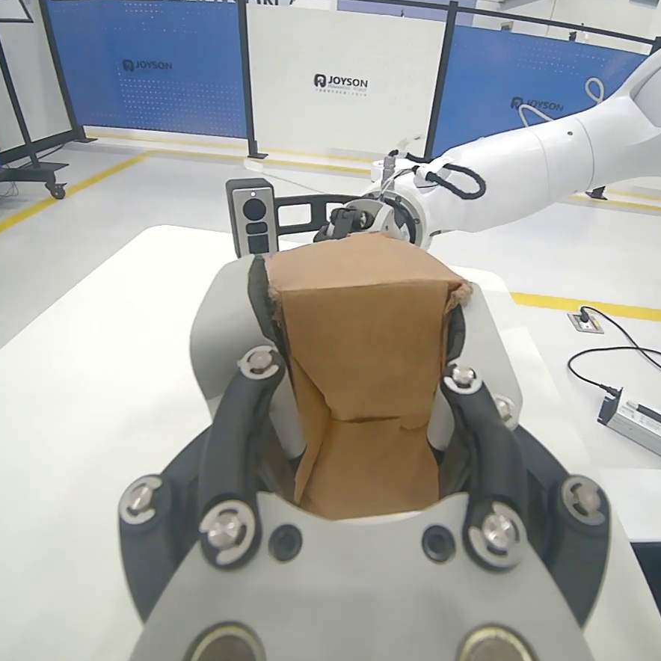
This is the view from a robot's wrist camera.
- What's the actual width across the blue fence near [140, 63]?
- 0.9 m
- Can you tell how far the blue fence near [140, 63] is from the camera?
- 2.6 m
- Could you tell me how far apart the cardboard near [363, 305] and the blue fence near [140, 63] really are?
- 3.4 m
- depth from camera for the cardboard near [363, 305]
- 0.1 m
